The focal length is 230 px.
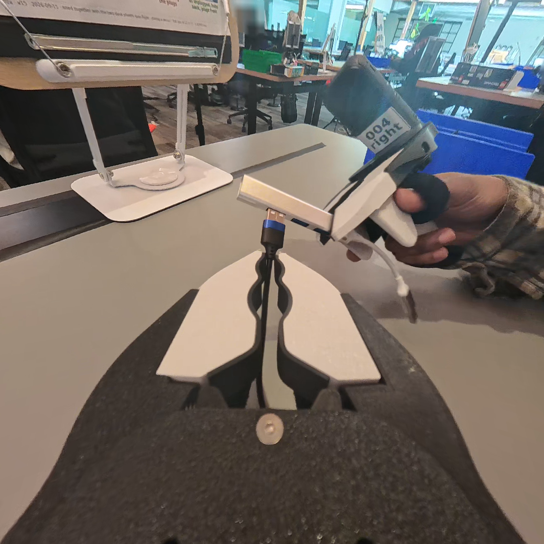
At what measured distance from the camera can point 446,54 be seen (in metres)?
3.635

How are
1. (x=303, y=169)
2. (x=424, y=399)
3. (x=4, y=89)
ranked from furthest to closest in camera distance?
(x=4, y=89), (x=303, y=169), (x=424, y=399)

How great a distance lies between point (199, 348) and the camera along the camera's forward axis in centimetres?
7.1

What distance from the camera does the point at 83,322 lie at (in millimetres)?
209

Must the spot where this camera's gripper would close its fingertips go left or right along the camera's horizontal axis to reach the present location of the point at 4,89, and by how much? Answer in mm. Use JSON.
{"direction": "left", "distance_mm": 769}

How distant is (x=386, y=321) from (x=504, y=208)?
13.5 cm

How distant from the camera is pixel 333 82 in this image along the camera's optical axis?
20.5cm

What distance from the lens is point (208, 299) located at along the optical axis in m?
0.090

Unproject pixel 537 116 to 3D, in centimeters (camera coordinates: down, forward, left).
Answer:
(-80.7, 118.7, -138.0)

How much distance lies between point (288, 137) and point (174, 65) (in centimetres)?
42.9

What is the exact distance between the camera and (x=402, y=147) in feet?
0.591

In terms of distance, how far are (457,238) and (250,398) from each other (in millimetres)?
231

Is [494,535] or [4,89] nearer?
[494,535]

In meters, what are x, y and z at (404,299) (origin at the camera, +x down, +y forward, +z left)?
(0.032, 0.262, -0.153)

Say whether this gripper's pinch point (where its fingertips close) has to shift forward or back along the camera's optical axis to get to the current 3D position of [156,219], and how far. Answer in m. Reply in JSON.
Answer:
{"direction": "forward", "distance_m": 0.185}

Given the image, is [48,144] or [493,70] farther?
[493,70]

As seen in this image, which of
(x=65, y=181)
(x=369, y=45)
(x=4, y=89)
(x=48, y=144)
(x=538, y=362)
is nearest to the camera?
(x=538, y=362)

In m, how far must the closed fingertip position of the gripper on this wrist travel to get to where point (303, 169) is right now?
0.427

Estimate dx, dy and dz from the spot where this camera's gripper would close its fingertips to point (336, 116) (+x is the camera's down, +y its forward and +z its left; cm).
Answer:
(-14.3, 8.1, -6.4)

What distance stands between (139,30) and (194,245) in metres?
0.245

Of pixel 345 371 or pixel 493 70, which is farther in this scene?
pixel 493 70

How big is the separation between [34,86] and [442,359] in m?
0.467

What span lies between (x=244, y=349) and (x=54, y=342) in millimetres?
218

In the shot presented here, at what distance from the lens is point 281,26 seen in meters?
4.952

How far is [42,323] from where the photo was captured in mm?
204

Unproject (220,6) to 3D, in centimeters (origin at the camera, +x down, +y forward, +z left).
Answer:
(-37.0, 31.7, 7.1)

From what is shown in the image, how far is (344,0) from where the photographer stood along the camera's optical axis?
15.946ft
